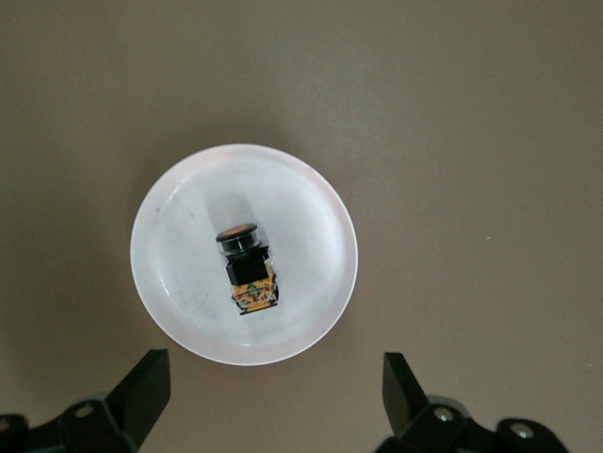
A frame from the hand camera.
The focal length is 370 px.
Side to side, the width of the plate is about 18.6 centimetres.
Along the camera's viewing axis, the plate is 30.0 centimetres out.
